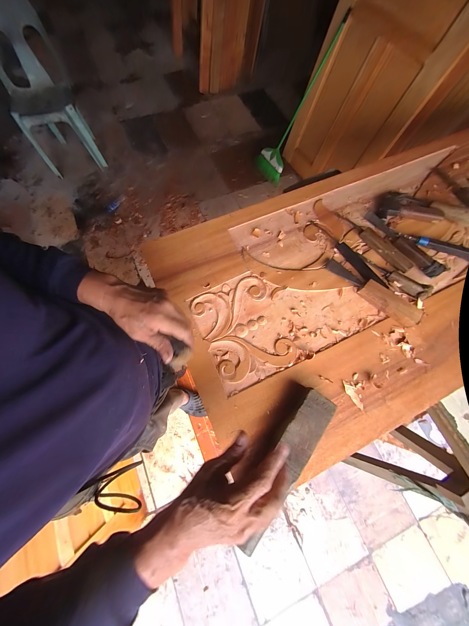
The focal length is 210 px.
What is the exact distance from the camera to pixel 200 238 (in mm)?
513

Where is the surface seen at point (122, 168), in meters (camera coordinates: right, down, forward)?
(-0.926, -1.188, 1.707)

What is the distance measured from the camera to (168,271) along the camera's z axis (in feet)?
1.59

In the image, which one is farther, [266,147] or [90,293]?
[266,147]

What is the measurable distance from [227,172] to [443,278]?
183.9 centimetres

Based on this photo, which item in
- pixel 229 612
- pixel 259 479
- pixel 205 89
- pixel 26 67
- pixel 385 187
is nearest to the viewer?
pixel 259 479

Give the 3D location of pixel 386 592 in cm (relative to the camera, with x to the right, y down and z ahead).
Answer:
(70.3, 129.1, 95.6)

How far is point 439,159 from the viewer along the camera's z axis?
0.61 m

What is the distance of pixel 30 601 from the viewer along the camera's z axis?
8.72 inches

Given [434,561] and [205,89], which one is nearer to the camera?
[434,561]

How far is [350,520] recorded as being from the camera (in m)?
1.05

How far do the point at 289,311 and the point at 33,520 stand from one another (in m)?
0.46

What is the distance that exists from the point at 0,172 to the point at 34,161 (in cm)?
30.9

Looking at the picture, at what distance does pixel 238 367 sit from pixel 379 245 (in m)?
0.44

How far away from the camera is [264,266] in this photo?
497mm

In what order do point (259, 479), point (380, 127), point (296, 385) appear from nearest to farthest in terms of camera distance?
point (259, 479) → point (296, 385) → point (380, 127)

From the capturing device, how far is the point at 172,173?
5.875ft

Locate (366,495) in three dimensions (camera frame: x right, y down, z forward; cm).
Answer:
(69.7, 96.1, 109.2)

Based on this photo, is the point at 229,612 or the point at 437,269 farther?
the point at 229,612

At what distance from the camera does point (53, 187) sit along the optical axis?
64.46 inches

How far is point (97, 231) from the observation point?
156.3cm

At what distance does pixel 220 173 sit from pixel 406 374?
77.43 inches

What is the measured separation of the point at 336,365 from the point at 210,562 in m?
1.31
